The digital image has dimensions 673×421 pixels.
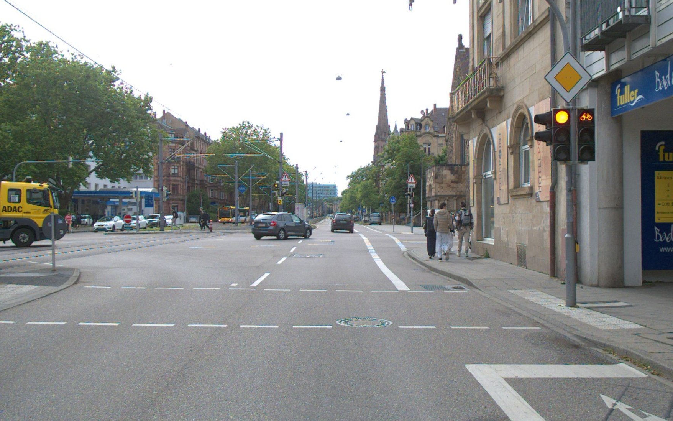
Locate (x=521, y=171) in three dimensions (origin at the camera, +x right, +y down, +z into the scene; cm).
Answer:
(502, -100, 1666)

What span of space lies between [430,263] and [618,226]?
7.60m

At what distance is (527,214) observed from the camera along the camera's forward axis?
1559 cm

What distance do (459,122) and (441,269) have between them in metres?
7.35

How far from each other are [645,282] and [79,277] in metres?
11.7

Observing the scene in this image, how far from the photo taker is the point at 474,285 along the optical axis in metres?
13.1

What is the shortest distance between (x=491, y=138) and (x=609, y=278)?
7711 millimetres

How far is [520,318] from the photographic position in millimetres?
8819

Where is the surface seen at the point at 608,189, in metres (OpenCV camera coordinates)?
(5.35, -0.38, 12.06)

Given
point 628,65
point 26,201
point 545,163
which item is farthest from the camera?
point 26,201

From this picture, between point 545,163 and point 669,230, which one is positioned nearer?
point 669,230

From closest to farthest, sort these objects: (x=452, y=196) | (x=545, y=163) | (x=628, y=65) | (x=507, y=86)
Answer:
(x=628, y=65)
(x=545, y=163)
(x=507, y=86)
(x=452, y=196)

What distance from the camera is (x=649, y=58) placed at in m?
11.4

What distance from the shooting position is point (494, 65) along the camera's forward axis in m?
17.5

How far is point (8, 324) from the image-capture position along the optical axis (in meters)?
7.93

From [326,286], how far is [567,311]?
495 centimetres

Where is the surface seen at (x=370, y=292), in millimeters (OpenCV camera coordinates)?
(645, 1500, 11843)

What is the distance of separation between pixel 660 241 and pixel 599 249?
1.23 metres

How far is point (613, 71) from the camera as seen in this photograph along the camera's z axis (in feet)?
39.5

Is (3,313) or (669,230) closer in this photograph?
(3,313)

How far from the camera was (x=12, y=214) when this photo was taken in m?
25.8

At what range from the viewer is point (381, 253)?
24.0 meters
